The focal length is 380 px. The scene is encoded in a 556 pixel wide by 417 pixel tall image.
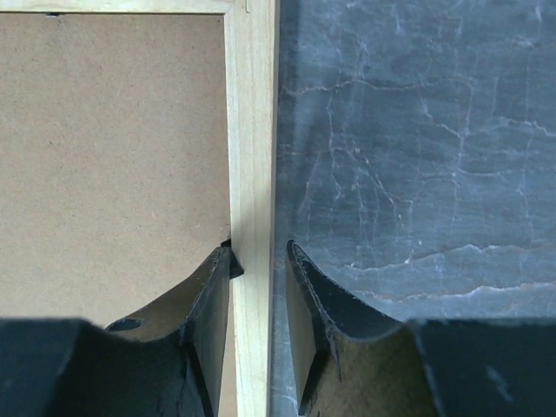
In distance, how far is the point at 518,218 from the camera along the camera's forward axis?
146 millimetres

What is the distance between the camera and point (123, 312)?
0.19m

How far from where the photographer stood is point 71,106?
149mm

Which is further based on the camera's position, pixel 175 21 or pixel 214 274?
pixel 175 21

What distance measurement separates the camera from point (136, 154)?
0.15 m

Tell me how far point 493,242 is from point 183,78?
137 mm

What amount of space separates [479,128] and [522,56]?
0.02 m

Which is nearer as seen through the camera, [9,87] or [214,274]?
[214,274]

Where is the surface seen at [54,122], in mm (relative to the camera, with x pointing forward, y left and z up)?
(151, 93, 36)

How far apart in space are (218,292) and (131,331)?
0.128ft

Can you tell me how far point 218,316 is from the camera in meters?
0.10

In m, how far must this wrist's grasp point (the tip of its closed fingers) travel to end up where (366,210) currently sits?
0.05

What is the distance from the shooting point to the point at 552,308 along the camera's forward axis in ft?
0.53

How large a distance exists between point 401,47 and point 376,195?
5.3cm

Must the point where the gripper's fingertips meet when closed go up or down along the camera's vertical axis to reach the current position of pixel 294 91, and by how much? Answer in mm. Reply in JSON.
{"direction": "up", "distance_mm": 58}

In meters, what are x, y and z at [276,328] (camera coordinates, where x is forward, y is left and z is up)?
(0.184, 0.001, -0.059)

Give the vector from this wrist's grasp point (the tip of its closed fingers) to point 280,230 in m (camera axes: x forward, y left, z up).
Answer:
(0.009, -0.009, 0.008)

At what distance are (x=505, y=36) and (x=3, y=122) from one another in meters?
0.19

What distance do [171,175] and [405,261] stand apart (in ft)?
0.34

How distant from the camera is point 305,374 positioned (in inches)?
3.23

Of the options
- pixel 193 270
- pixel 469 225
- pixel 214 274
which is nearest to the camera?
pixel 214 274

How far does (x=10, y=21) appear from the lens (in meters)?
0.14

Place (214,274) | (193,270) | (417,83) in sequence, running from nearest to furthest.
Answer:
1. (214,274)
2. (417,83)
3. (193,270)

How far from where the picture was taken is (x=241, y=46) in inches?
5.15

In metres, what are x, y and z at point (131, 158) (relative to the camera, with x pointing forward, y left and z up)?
(0.155, 0.062, 0.021)

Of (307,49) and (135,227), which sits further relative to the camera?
(135,227)

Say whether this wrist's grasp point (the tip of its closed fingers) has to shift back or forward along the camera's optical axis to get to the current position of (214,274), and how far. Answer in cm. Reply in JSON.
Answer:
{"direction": "back", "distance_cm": 4.3}
